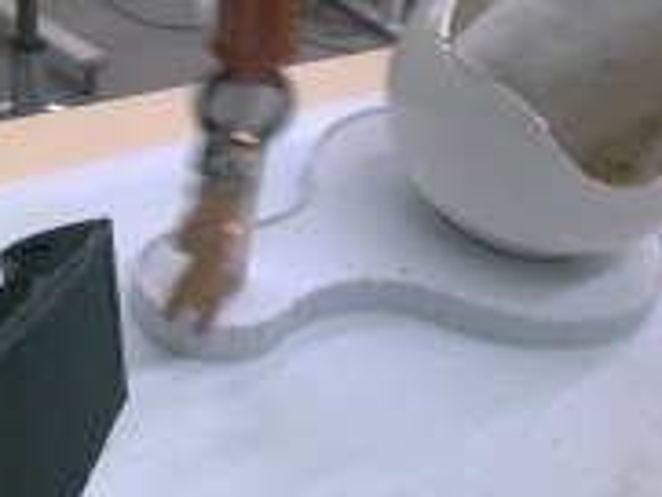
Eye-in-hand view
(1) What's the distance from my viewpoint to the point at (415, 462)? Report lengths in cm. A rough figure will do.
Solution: 25 centimeters
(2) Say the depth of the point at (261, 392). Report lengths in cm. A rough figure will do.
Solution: 26 centimeters
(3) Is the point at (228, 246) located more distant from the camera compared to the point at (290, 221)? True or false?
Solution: False
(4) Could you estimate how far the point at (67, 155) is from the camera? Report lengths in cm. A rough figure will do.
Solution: 35 centimeters
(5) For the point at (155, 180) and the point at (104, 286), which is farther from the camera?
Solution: The point at (155, 180)
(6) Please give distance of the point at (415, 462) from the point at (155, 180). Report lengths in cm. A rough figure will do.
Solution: 17 centimeters
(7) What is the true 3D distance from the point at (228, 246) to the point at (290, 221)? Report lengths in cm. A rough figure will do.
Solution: 7 centimeters
